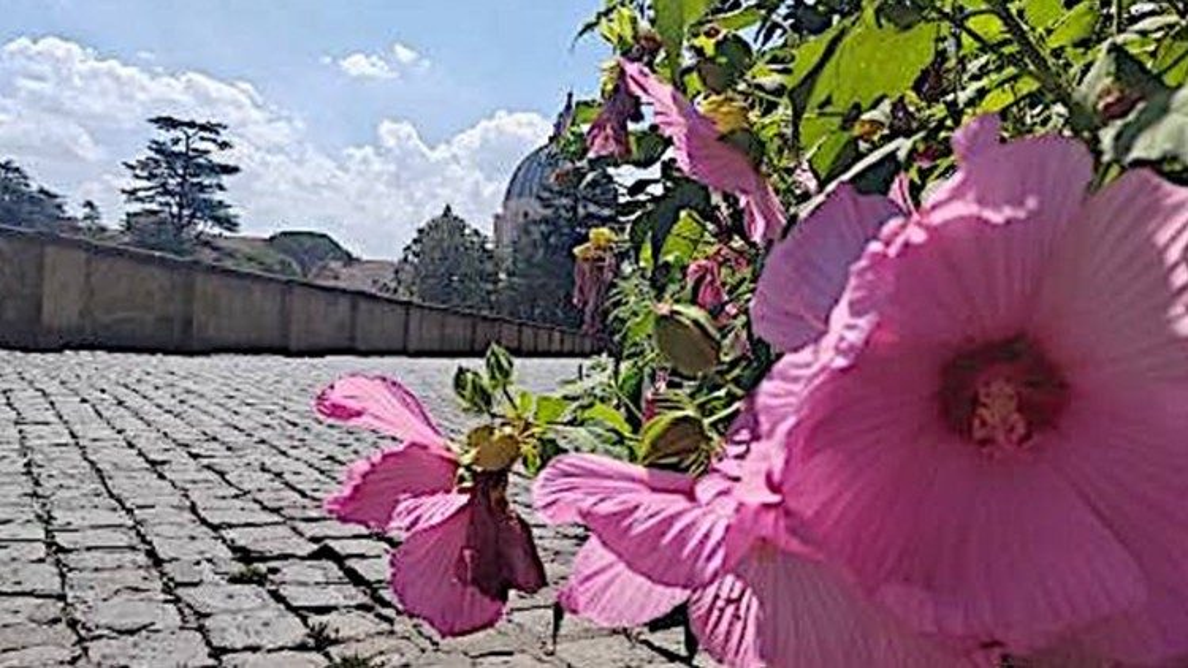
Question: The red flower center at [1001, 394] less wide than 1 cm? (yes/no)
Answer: No

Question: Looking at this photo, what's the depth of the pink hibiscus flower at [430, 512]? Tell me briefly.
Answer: The depth is 66.4 cm.

